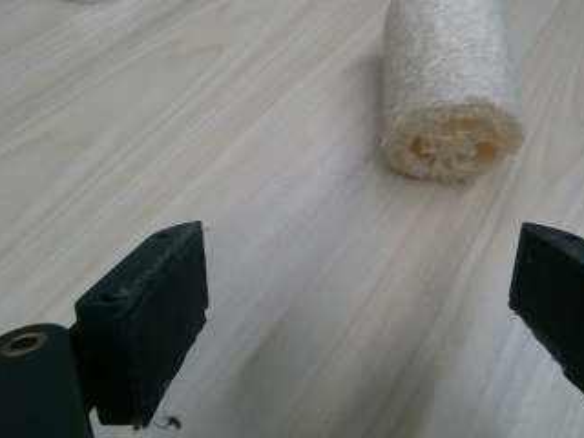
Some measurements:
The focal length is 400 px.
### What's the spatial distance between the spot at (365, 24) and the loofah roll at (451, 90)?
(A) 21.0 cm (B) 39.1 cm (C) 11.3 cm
C

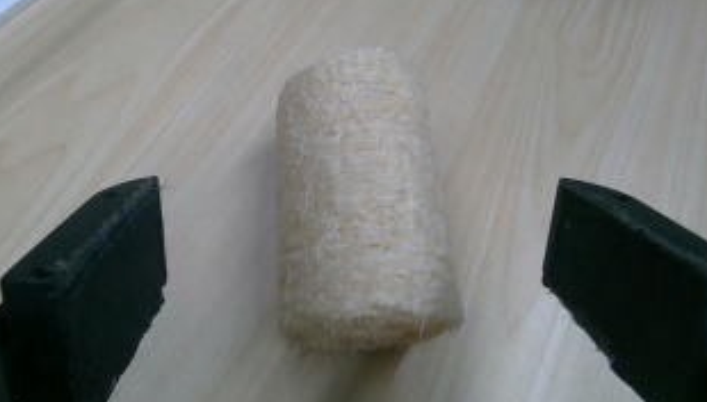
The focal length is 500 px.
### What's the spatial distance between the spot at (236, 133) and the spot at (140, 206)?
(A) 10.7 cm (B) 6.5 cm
A

